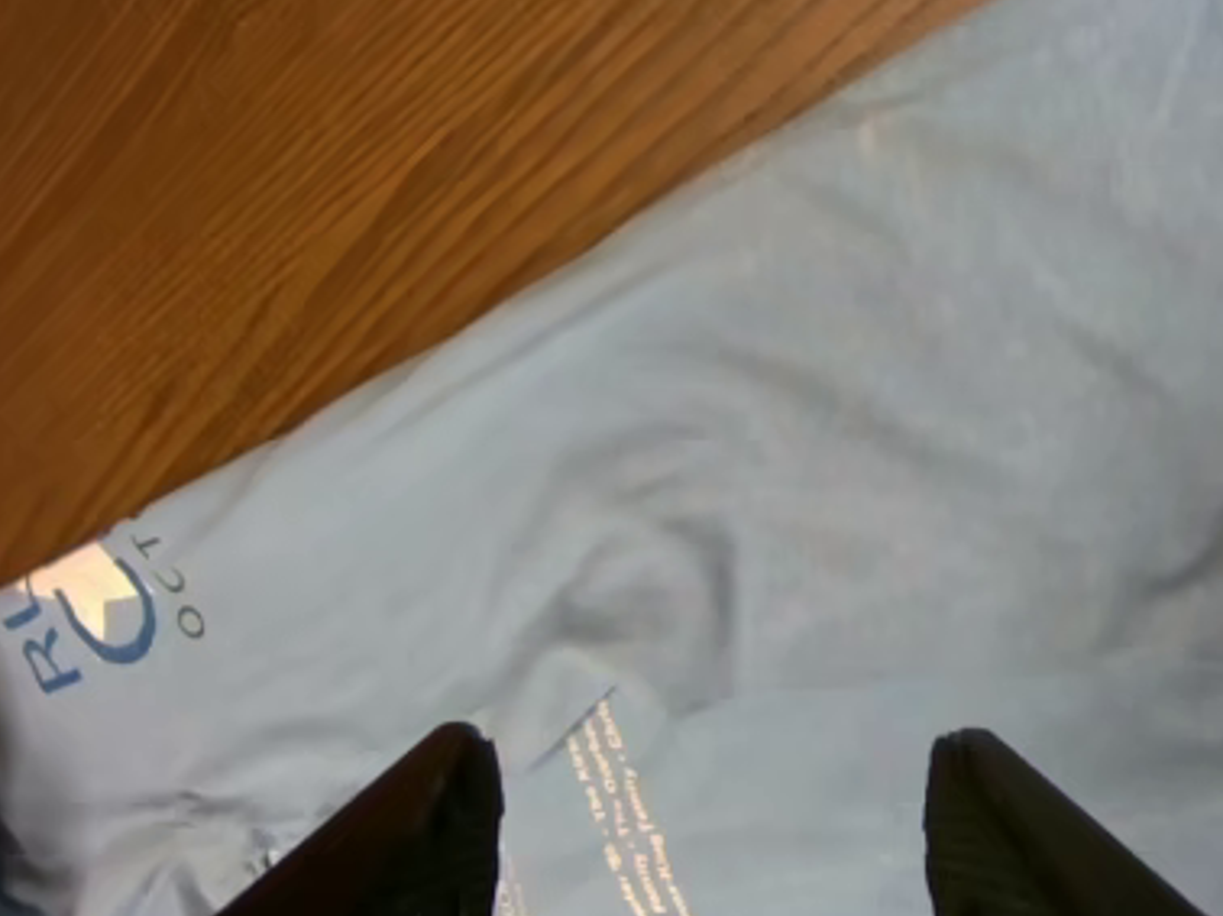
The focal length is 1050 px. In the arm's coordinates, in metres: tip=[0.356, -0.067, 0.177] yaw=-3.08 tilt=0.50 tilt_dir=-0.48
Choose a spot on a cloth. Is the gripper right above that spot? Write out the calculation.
Cloth: pixel (981, 435)
Going straight down, the gripper lands at: (1028, 419)
Gap right in the picture ≈ -0.011 m
Gap up in the picture ≈ -0.005 m
Picture right, in the arm's axes = (cos(yaw), sin(yaw)) = (cos(-3.08), sin(-3.08)) = (-0.998, -0.062)
Picture up, in the arm's axes = (-sin(yaw), cos(yaw)) = (0.062, -0.998)
Move = gap right × picture right + gap up × picture up = -0.011 × (-0.998, -0.062) + (-0.005) × (0.062, -0.998) = (0.011, 0.006) m
Goal = tip + move = (0.356, -0.067) + (0.011, 0.006) = (0.367, -0.061) m
Length of the move = √(0.011² + 0.006²) = 0.013 m
Lined up (within 0.02 m)? 0.013 < 0.02, so yes
